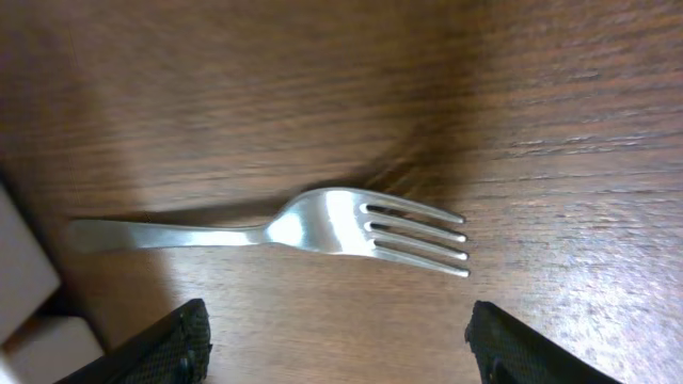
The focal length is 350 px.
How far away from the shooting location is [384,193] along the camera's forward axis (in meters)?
0.11

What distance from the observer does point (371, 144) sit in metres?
0.11

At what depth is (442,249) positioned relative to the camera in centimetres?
11.6

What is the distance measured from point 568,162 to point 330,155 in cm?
6.9

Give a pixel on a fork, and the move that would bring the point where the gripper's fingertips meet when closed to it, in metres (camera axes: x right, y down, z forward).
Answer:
(352, 228), offset (0.005, -0.022, 0.027)

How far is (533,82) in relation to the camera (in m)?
0.09

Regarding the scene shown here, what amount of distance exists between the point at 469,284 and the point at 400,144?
5.4 centimetres

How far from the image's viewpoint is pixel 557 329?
115 millimetres

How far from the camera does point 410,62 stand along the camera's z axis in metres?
0.10

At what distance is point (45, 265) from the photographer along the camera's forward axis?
0.19 meters

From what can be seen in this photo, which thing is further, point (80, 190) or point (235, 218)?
point (80, 190)

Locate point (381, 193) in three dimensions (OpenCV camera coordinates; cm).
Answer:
(1.4, 0.1, 11.4)

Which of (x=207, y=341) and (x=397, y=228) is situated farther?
(x=397, y=228)

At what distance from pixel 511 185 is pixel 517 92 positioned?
0.03m

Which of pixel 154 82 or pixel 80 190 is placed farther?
pixel 80 190

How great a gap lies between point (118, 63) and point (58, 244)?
0.12 meters

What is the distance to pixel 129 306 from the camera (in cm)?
18.8

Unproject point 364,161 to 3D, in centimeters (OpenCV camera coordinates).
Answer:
(0.8, -0.9, 11.2)
